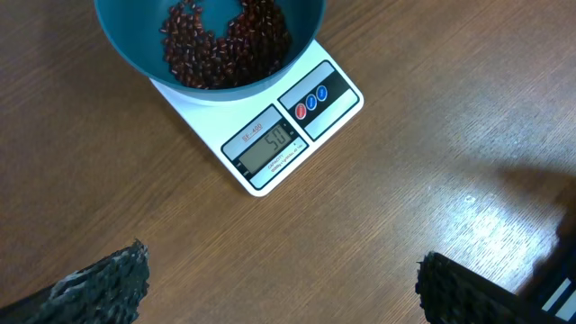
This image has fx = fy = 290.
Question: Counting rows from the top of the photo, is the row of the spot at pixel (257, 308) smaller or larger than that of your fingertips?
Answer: larger

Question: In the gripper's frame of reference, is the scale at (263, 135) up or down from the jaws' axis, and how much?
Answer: 2.9 centimeters down

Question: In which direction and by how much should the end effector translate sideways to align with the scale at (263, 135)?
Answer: 2.4 centimeters left

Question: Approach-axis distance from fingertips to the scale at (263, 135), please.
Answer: 19.7 centimeters

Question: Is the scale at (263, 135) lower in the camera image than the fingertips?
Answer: no

